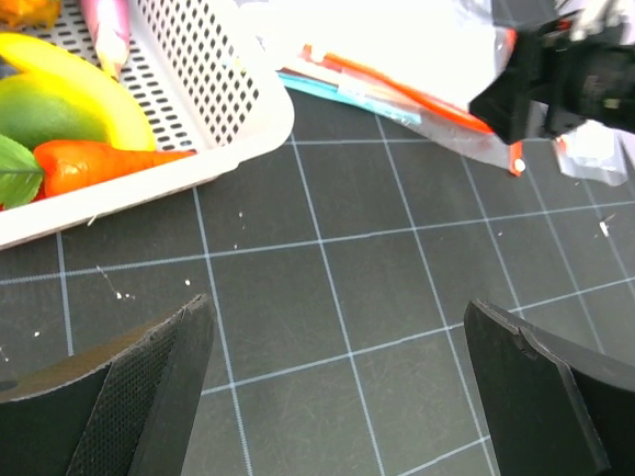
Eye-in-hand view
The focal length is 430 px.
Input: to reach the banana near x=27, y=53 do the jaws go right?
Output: no
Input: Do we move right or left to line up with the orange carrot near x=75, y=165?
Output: left
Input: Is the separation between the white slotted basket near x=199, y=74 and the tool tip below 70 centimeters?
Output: yes
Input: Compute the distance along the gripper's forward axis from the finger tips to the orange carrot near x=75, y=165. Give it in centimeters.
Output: about 13.1 centimeters
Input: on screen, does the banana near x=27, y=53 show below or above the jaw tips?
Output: above
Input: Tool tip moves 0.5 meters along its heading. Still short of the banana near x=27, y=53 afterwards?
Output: no
